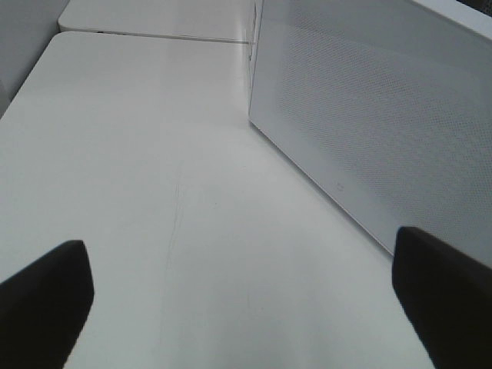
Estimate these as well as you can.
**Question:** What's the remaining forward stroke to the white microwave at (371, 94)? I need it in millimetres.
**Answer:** 262 millimetres

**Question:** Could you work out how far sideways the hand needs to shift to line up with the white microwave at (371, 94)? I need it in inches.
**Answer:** right: 4.9 inches

